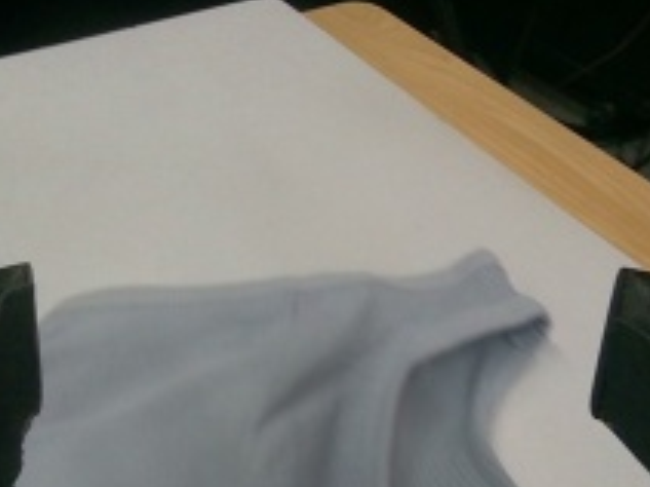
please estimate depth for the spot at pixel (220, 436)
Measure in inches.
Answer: Relative to the camera, the spot at pixel (220, 436) sits at a depth of 8.3 inches.
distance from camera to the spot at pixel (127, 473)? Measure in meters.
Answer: The depth of the spot at pixel (127, 473) is 0.205 meters.
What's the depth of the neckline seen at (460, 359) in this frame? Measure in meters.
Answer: From the viewpoint of this photo, the neckline seen at (460, 359) is 0.281 meters away.
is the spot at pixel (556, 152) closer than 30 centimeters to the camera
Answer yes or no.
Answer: No
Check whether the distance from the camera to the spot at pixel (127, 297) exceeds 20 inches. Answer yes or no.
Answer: No
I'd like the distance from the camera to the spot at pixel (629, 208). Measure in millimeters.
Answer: The camera sees the spot at pixel (629, 208) at a depth of 431 millimeters.
